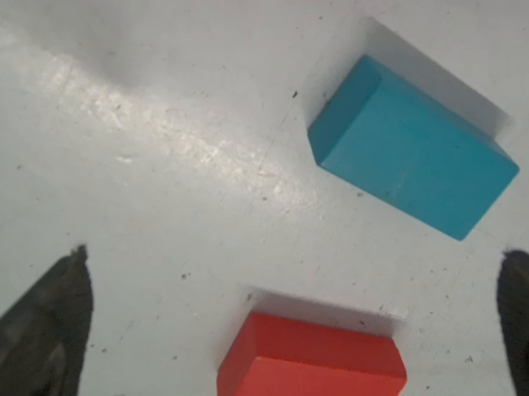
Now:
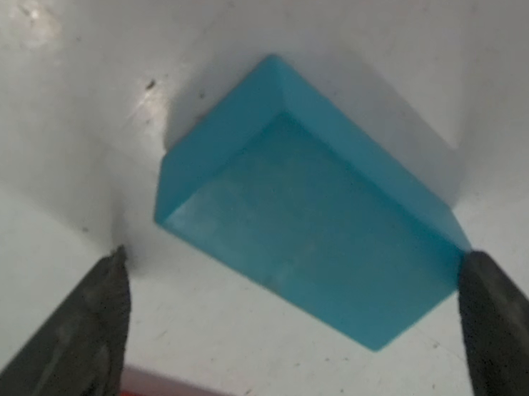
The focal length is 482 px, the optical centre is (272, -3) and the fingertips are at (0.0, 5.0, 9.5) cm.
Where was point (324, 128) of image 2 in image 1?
[403, 93]
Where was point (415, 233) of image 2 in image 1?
[470, 150]
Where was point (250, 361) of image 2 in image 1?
[379, 281]
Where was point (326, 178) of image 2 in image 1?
[410, 122]
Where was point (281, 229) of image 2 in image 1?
[388, 159]
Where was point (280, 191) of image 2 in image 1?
[384, 135]
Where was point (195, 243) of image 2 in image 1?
[342, 176]
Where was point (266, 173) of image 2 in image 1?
[374, 125]
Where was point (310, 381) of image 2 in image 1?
[423, 291]
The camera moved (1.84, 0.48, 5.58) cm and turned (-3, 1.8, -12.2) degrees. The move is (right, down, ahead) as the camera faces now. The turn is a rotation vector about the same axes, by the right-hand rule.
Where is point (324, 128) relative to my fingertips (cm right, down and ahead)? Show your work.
Match in image 1: (403, 93)
Lens distortion: small, but non-square pixels can throw off triangulation
Depth by eye ≈ 8.0 cm
Right of the camera ≈ 0.9 cm
Down from the camera ≈ 2.0 cm
From the fingertips = (right, down, depth) - fingertips = (0.9, 2.0, 8.0) - (0.0, 5.0, 9.5) = (0.9, -3.0, -1.5) cm
Is that point where the fingertips would close? no
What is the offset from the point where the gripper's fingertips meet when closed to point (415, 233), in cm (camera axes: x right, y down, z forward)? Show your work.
Match in image 1: (470, 150)
Lens distortion: small
With the camera's turn undone = (470, 150) rotated by (3, -1.8, 12.2) degrees = (417, 157)
Shift in y = 157 - 233 = -76 px
Pixels from centre = 157 - (-3) = 160 px
Depth = (focal length · move down - pixels from centre · move ahead) / shift = (482 · 0.48 - 160 · 5.58) / (-76) = (231.36 - 892.8) / (-76) = -661.44 / (-76) = 8.7 cm
Right of the camera ≈ 2.6 cm
Down from the camera ≈ 4.0 cm
From the fingertips = (right, down, depth) - fingertips = (2.6, 4.0, 8.7) - (0.0, 5.0, 9.5) = (2.6, -1.0, -0.8) cm
Is that point where the fingertips would close? maybe
